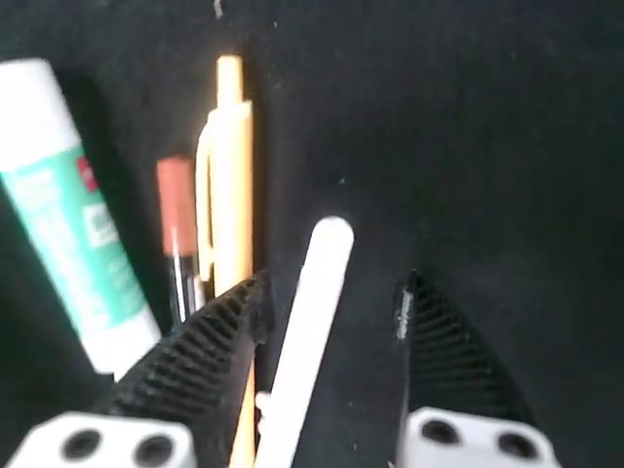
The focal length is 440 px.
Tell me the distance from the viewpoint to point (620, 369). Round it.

14 cm

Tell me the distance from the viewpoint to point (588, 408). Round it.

15 cm

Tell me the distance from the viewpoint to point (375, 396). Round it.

15 cm

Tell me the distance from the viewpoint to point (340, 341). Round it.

14 cm

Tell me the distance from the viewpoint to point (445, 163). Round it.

12 cm

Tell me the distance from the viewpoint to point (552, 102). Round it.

11 cm

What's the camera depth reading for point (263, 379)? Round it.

14 cm

